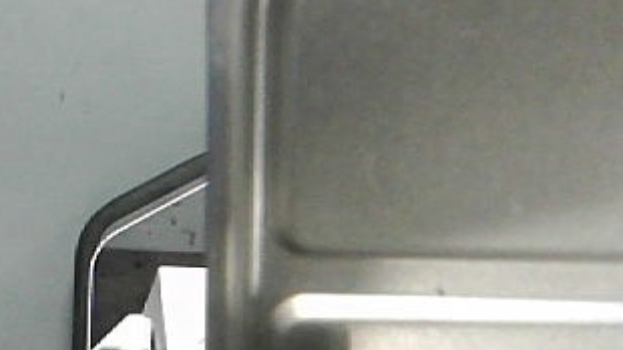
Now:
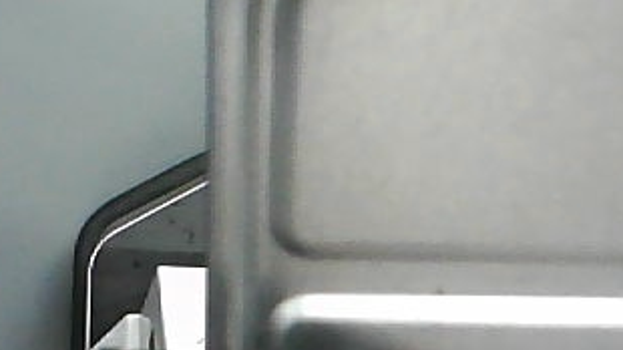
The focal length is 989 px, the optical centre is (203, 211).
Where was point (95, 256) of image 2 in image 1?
[96, 256]
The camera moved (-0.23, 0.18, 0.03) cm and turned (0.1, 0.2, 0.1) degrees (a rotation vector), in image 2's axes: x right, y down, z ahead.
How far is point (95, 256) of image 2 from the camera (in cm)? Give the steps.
Match in image 1: (96, 256)
Lens distortion: small
With the camera's turn undone = (96, 256) rotated by (-0.1, -0.2, -0.1) degrees = (93, 258)
Disparity in x = 93 - 95 = -2 px, too small to triangulate
Depth ≈ 87.0 cm
